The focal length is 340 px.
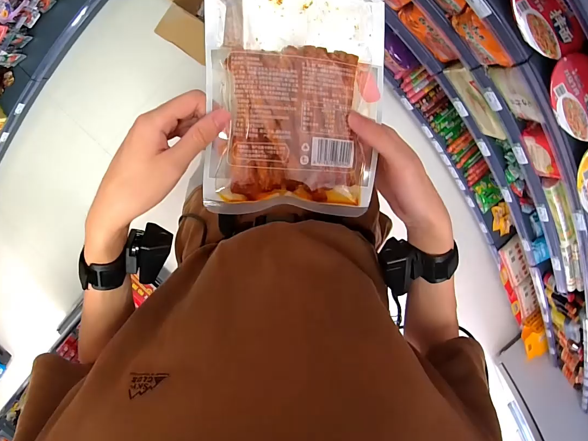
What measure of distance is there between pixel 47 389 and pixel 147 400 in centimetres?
14.9

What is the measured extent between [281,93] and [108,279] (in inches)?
9.11

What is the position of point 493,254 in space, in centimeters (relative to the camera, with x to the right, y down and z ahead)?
(111.7, 14.8, 161.2)

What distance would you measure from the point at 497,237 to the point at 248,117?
1712 millimetres

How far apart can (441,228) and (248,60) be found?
232 millimetres

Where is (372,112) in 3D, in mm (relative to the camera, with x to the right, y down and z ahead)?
(74, -97, 289)

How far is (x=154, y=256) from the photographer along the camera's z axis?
304 mm

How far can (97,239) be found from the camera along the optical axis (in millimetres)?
250

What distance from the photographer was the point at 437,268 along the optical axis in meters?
0.337

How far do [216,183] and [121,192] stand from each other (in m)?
0.081

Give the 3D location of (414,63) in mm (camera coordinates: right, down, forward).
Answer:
(492, -599, 1140)

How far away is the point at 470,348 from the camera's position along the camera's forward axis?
0.325 metres

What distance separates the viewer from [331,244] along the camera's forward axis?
377 millimetres

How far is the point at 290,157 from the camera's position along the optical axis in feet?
0.915

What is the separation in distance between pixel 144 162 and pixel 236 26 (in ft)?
0.455

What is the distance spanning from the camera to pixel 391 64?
1.154 metres

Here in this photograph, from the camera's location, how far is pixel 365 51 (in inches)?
10.81

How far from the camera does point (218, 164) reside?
0.911 ft
